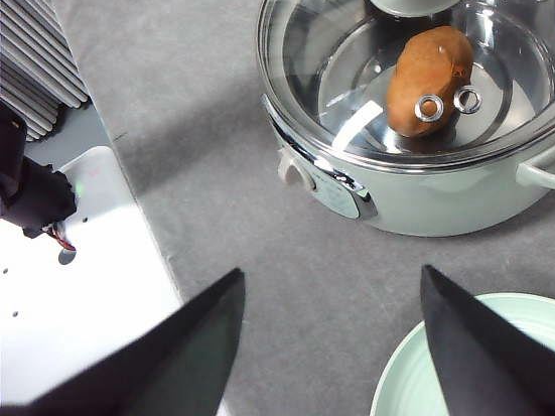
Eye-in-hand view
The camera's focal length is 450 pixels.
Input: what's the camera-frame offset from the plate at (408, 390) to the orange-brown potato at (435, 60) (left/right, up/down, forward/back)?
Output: Right 0.020 m, up 0.238 m and forward 0.002 m.
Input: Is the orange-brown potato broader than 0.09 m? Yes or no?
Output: No.
